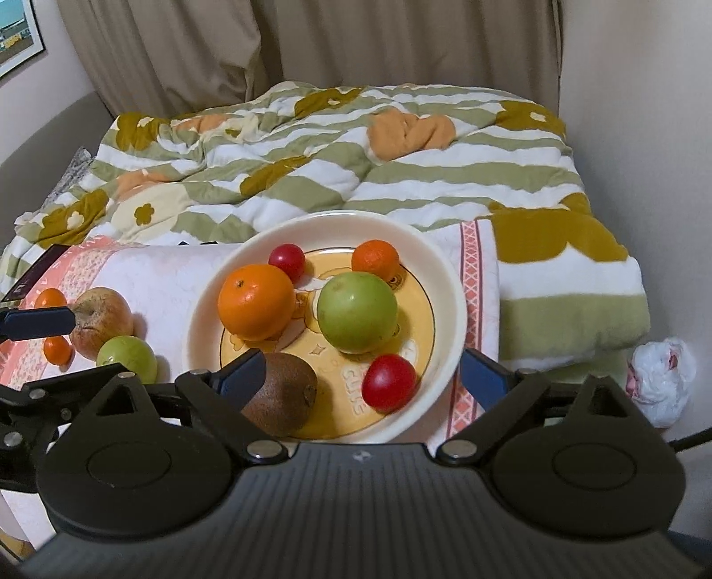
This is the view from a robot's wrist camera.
Hey, how wide's the green apple at <357, 308> in centimetres?
5
Who is nearer to the camera, the kiwi at <280, 409> or the green apple at <357, 308>?
kiwi
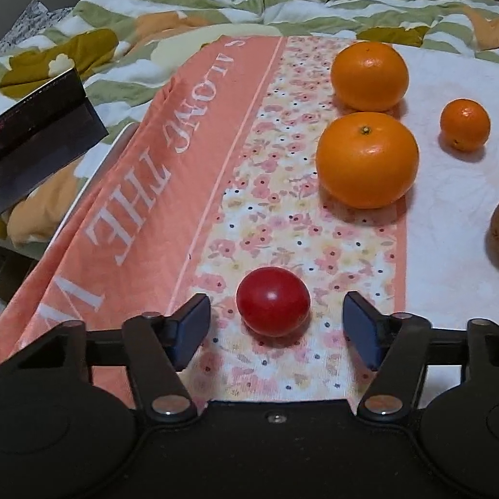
Hey, how wide's the red tomato at <273, 300> in centimetres?
3
Who is nearer to the camera, the red tomato at <273, 300> or the small orange at <370, 75>?
red tomato
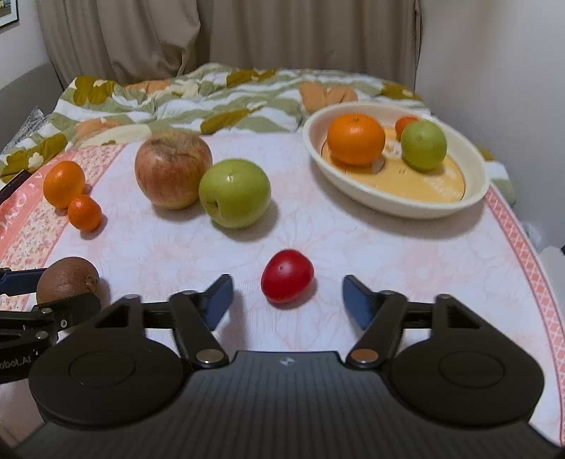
Hey, how wide's the red cherry tomato at <289, 273> in centimetres?
3
Who is nearer to the camera, the red cherry tomato at <289, 273> or the green apple at <234, 190>?
red cherry tomato
